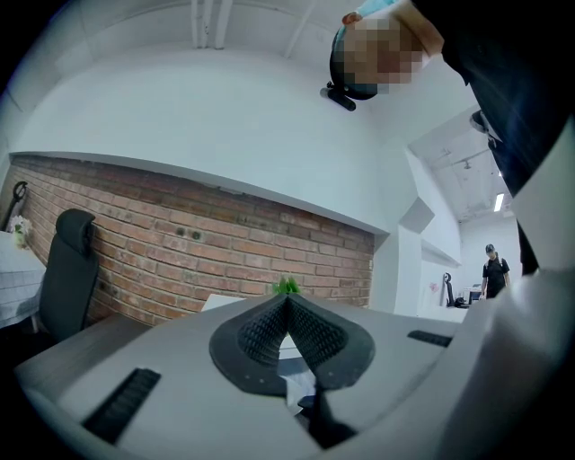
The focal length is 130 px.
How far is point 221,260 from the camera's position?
52.9cm

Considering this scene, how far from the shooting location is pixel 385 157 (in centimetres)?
86.5

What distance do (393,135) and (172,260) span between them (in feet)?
5.899

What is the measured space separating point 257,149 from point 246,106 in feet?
1.042

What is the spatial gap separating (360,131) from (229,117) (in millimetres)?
1007

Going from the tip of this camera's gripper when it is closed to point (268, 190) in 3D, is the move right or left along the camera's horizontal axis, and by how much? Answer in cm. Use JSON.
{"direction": "left", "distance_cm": 8.3}

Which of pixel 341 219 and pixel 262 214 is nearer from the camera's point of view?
pixel 262 214

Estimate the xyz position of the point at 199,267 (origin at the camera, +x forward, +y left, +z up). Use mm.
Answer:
(492, 359, -160)

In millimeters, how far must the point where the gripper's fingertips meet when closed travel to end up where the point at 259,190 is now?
488

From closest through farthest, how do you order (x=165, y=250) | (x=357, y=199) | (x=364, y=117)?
1. (x=165, y=250)
2. (x=357, y=199)
3. (x=364, y=117)

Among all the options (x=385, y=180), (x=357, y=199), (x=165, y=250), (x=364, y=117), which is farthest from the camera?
(x=364, y=117)

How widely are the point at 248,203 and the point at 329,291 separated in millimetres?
622

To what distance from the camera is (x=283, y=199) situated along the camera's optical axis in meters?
0.578

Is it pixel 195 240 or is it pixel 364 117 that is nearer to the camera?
pixel 195 240

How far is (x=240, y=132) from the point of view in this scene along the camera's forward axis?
20.53 inches

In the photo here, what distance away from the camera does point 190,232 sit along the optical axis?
500 millimetres

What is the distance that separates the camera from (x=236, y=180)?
0.480 m

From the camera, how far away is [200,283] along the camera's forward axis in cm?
48.1

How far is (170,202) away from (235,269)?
0.416 metres

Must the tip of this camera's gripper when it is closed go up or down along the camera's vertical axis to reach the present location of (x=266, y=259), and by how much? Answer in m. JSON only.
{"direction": "down", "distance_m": 0.085}

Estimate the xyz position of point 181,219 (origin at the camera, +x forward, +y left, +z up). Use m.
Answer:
(0.494, 0.448, 0.038)

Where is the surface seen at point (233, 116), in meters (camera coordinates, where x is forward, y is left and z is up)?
(0.523, 0.263, 0.547)

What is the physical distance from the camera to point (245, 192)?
0.565m

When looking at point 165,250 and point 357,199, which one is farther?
point 357,199

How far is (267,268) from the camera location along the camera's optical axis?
0.592 metres

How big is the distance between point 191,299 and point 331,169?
90.4 centimetres

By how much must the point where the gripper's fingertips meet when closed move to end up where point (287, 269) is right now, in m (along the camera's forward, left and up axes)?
(0.515, 0.004, -0.143)
